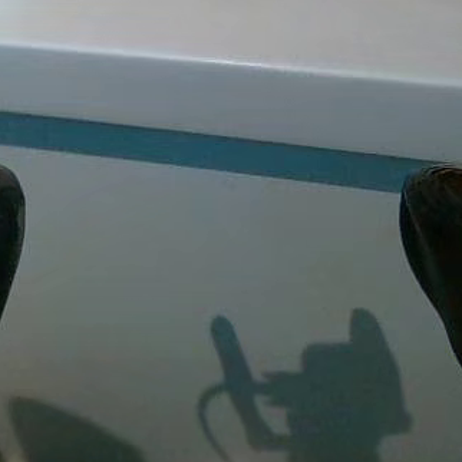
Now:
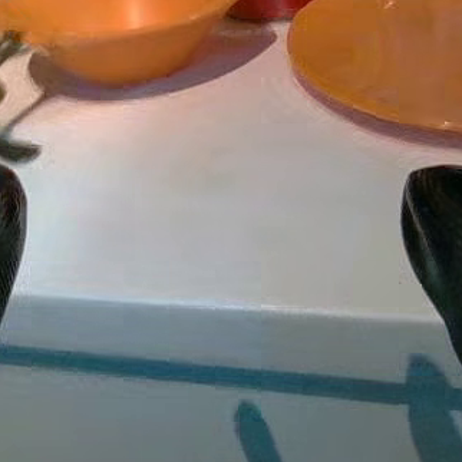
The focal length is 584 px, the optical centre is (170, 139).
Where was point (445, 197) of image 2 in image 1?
on the gripper
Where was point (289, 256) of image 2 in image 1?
[258, 14]
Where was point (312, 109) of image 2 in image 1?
out of view
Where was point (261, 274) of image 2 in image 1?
[227, 30]
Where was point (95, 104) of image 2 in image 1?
out of view
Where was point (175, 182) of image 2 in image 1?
out of view
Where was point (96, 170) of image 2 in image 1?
out of view
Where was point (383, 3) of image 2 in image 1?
out of view
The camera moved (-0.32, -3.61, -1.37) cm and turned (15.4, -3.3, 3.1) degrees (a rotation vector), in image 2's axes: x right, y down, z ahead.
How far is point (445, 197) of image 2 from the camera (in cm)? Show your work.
Same point in image 1: it moves with the camera, so can't triangulate
Estimated depth ≈ 8.7 cm
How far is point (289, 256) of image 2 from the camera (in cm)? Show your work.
Same point in image 1: (258, 14)
Lens distortion: small
Corrected for the turn = (258, 14) rotated by (-15.4, 3.3, -3.1) degrees = (288, 167)
Disparity in y = 167 - 256 = -89 px
Pixels from centre = 167 - 139 = 28 px
Depth = (focal length * move down - pixels from centre * move ahead) / disparity = (584 * (-3.61) - 28 * (-1.37)) / (-89) = (-2108.24 - (-38.36)) / (-89) = -2069.88 / (-89) = 23.3 cm
